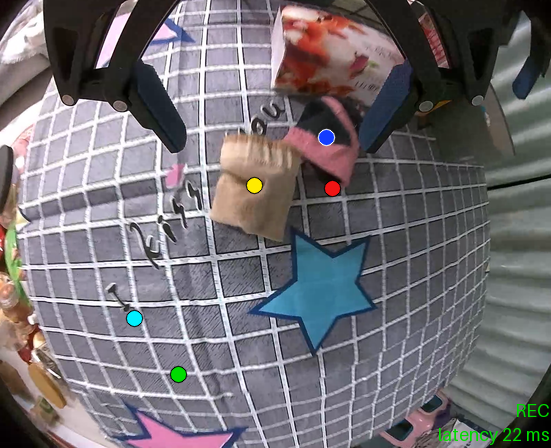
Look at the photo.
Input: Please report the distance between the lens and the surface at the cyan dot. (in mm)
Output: 151
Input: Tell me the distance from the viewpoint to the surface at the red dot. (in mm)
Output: 198
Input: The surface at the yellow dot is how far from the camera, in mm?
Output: 138
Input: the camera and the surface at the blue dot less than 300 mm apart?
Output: Yes
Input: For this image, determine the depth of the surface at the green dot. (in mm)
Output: 153
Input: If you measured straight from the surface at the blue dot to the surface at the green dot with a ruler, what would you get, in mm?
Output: 264
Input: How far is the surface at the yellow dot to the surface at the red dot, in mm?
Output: 92
